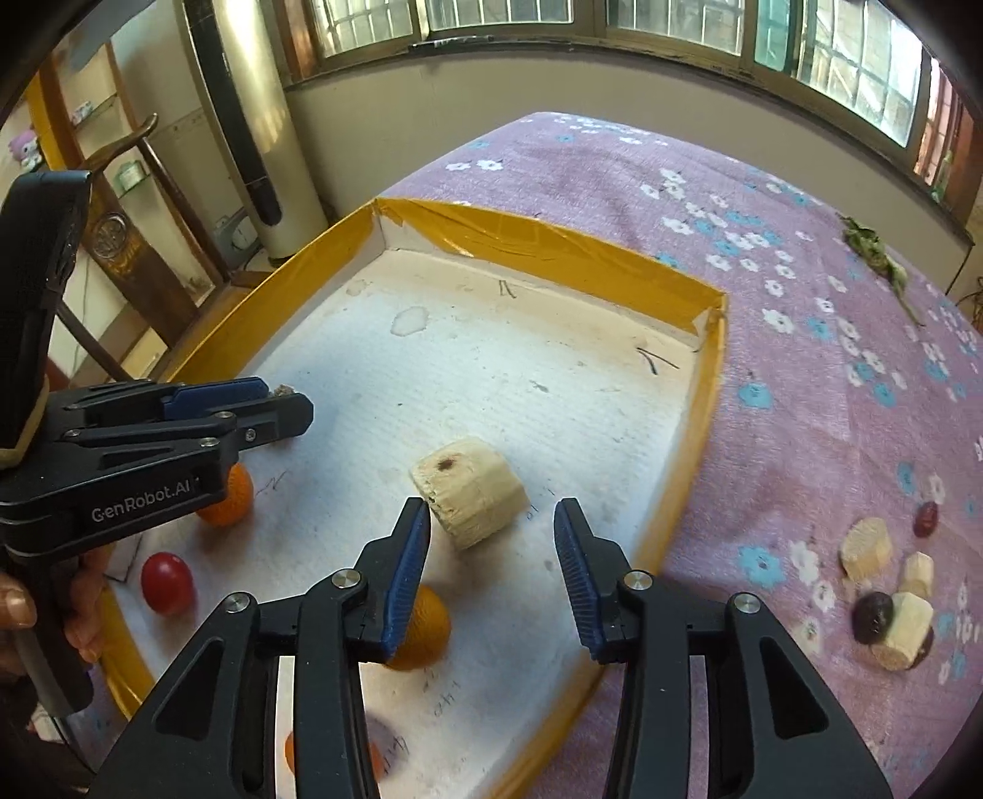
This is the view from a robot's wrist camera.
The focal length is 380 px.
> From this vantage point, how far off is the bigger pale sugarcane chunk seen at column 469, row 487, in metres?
Its depth is about 0.116 m.
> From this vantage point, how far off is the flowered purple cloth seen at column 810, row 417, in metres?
Its depth is about 0.151 m.
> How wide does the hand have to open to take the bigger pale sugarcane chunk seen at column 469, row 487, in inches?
roughly 1.1 in
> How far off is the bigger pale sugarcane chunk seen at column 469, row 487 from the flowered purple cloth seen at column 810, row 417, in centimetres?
Estimated: 18.7 cm.
